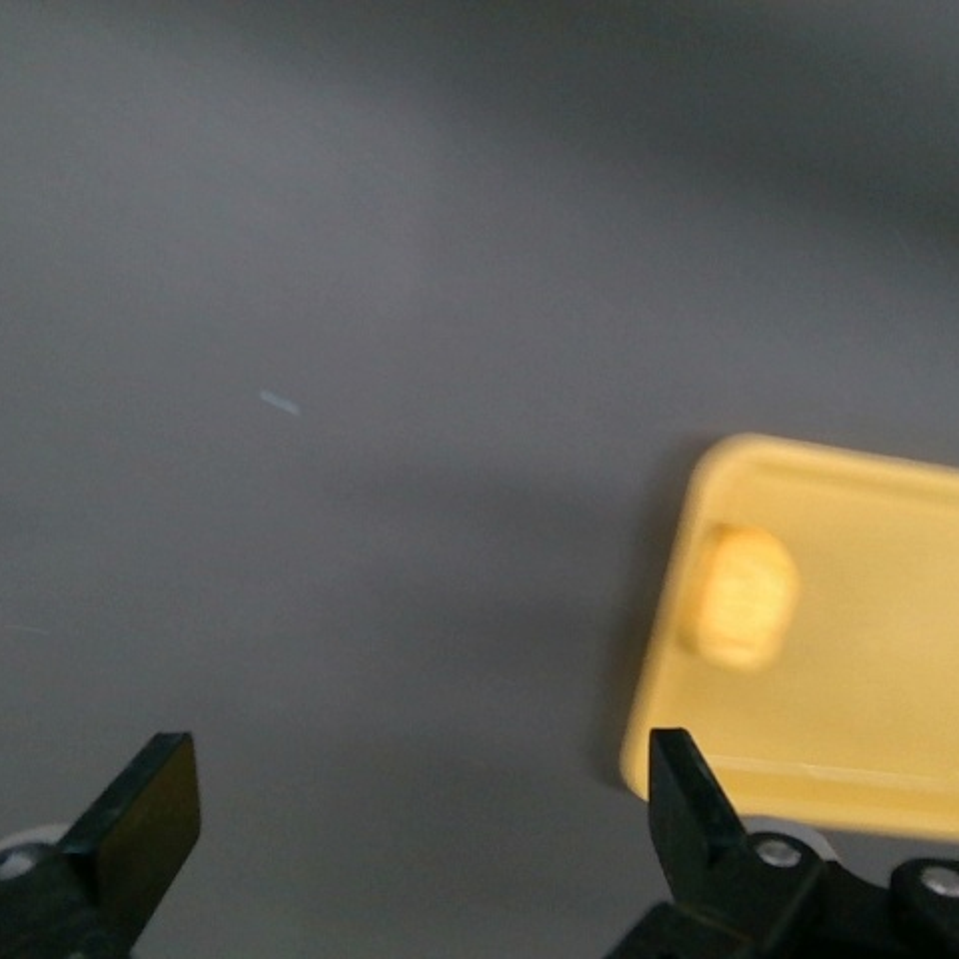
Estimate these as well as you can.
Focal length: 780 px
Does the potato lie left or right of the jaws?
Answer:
right
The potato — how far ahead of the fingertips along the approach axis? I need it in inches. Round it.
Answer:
13
